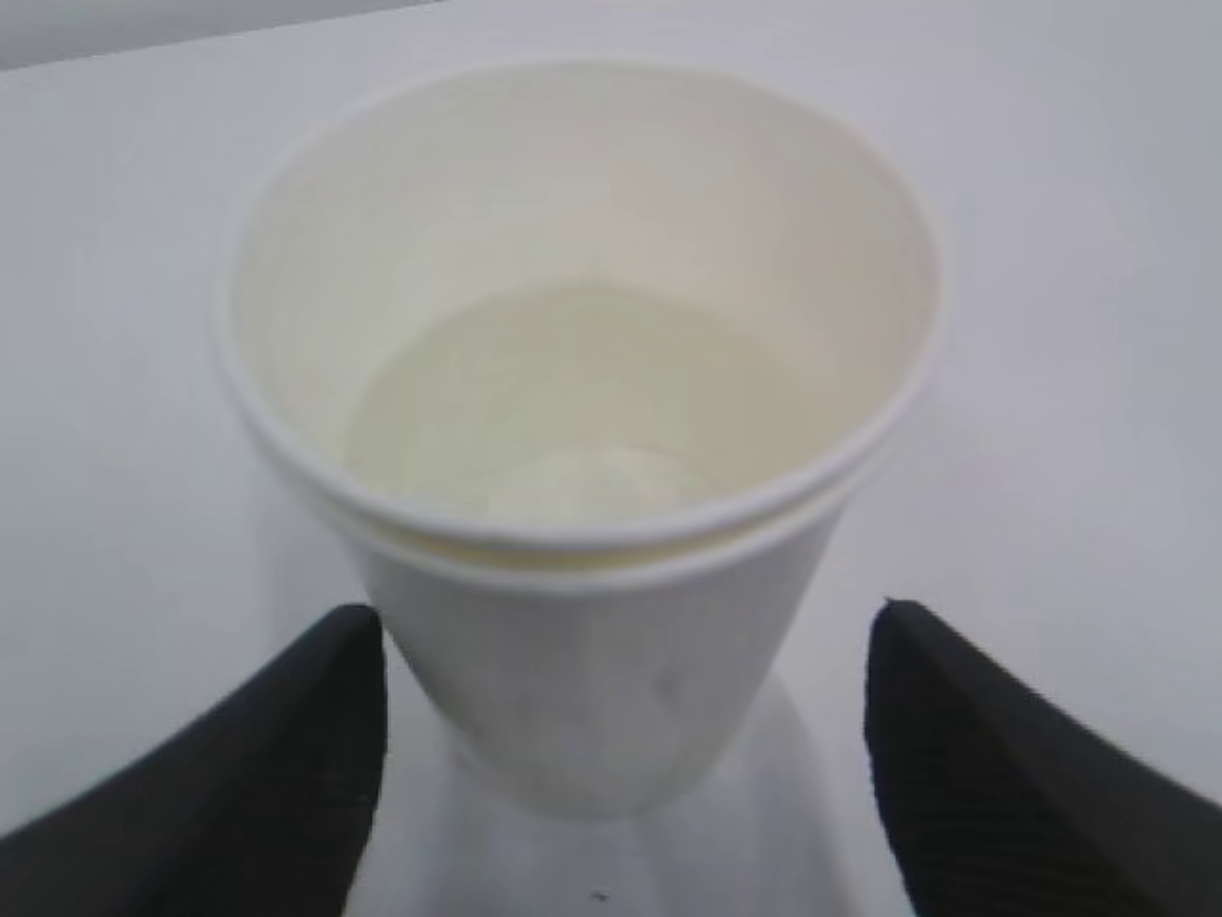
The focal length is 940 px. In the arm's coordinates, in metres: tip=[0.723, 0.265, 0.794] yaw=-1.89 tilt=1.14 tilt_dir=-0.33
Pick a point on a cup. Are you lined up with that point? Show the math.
Cup: pixel (575, 497)
Going straight down, the gripper lands at: (623, 752)
Gap right in the image: about -0.008 m
Gap up in the image: about 0.044 m
Image right, in the arm's axes = (cos(yaw), sin(yaw)) = (cos(-1.89), sin(-1.89)) = (-0.314, -0.949)
Image up, in the arm's axes = (-sin(yaw), cos(yaw)) = (0.949, -0.314)
Move = gap right * image right + gap up * image up = -0.008 * (-0.314, -0.949) + 0.044 * (0.949, -0.314) = (0.044, -0.006) m
New position = tip + move = (0.723, 0.265) + (0.044, -0.006) = (0.767, 0.259) m
Length of the move = sqrt(0.044^2 + (-0.006)^2) = 0.044 m
Lined up (within 0.02 m)? 0.044 >= 0.02, so no
